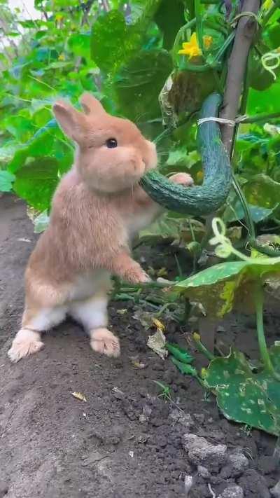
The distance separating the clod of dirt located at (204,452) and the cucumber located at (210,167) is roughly 31.1 centimetres.
